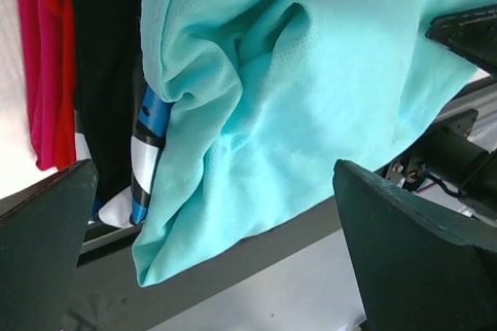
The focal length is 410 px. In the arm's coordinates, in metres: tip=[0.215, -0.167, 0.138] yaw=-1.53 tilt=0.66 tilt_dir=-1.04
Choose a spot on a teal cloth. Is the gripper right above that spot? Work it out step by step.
Teal cloth: pixel (291, 54)
Spot straight below the gripper: (163, 118)
Gap right in the image ≈ 0.048 m
Gap up in the image ≈ 0.028 m
Image right, in the arm's axes = (cos(yaw), sin(yaw)) = (cos(-1.53), sin(-1.53)) = (0.041, -0.999)
Image up, in the arm's axes = (-sin(yaw), cos(yaw)) = (0.999, 0.041)
Move = gap right * image right + gap up * image up = 0.048 * (0.041, -0.999) + 0.028 * (0.999, 0.041) = (0.030, -0.047) m
New position = tip + move = (0.215, -0.167) + (0.030, -0.047) = (0.245, -0.214) m
Distance to move = sqrt(0.030^2 + (-0.047)^2) = 0.056 m
Lined up (within 0.02 m)? 0.056 >= 0.02, so no
